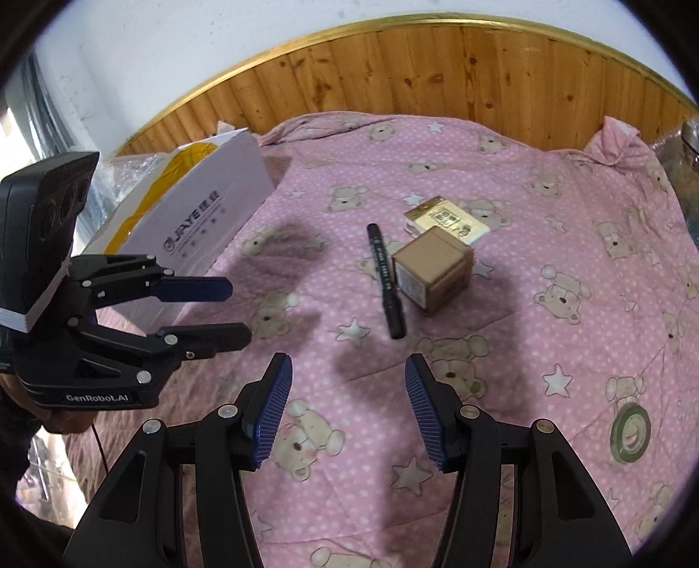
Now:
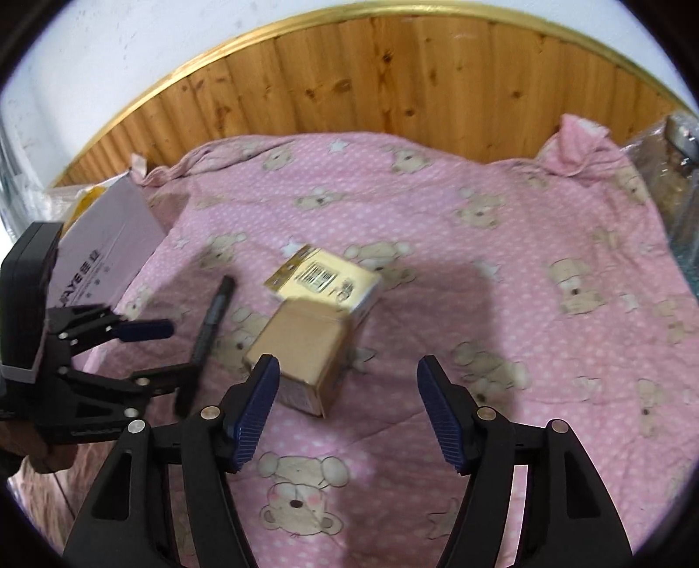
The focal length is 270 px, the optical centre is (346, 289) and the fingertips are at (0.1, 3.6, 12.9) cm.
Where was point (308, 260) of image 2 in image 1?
[439, 205]
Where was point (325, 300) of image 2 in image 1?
[451, 233]
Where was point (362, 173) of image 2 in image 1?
[456, 150]
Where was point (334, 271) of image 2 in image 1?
[457, 216]
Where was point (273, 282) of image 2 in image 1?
[412, 214]
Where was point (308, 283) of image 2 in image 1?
[438, 220]
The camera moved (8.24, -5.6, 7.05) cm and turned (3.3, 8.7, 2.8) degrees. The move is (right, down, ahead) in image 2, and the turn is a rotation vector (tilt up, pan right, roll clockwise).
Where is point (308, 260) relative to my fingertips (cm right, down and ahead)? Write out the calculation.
In image 1: (439, 205)
Lens distortion: too large to triangulate
Depth by eye ≈ 21.0 cm
Right of the camera = (x - centre x) · depth / focal length = (308 - 346) · 21.0 / 270 = -3.0 cm
Down from the camera = (y - centre y) · depth / focal length = (260 - 289) · 21.0 / 270 = -2.3 cm
From the fingertips = (right, down, depth) - fingertips = (-3.0, -2.3, 21.0) - (0.1, 3.6, 12.9) = (-3.1, -5.9, 8.1) cm
Would closing now pinch that exact spot? no
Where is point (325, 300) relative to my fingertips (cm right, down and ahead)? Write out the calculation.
In image 1: (451, 233)
Lens distortion: too large to triangulate
Depth by eye ≈ 18.3 cm
Right of the camera = (x - centre x) · depth / focal length = (325 - 346) · 18.3 / 270 = -1.4 cm
Down from the camera = (y - centre y) · depth / focal length = (300 - 289) · 18.3 / 270 = 0.7 cm
From the fingertips = (right, down, depth) - fingertips = (-1.4, 0.7, 18.3) - (0.1, 3.6, 12.9) = (-1.5, -2.9, 5.4) cm
Would closing now pinch that exact spot? no
